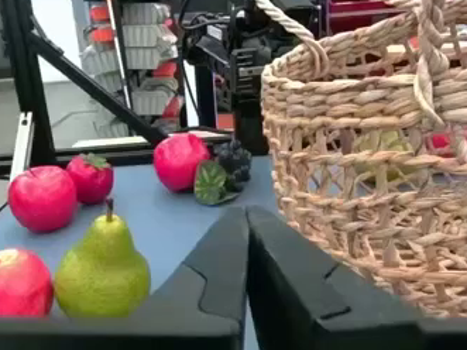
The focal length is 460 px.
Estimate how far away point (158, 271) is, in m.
0.45
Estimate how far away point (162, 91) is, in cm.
298.9
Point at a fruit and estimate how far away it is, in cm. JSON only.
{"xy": [6, 278], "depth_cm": 35.2}
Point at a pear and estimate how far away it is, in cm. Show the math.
Position in the image: (103, 268)
Edge pixels: (55, 291), (135, 247)
Size in pixels = √((135 − 55)² + (291 − 247)²) = 91 px
Real size ≈ 7.0 cm
Distance from the camera = focal length × real size ÷ size in pixels = 460 × 7.0 ÷ 91 = 35.4 cm
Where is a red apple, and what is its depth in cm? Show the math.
Position in the image: (91, 171)
Edge pixels: (89, 154), (89, 203)
Size in pixels = 203 − 154 = 49 px
Real size ≈ 6.4 cm
Distance from the camera = focal length × real size ÷ size in pixels = 460 × 6.4 ÷ 49 = 60.1 cm
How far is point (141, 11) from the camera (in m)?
2.73
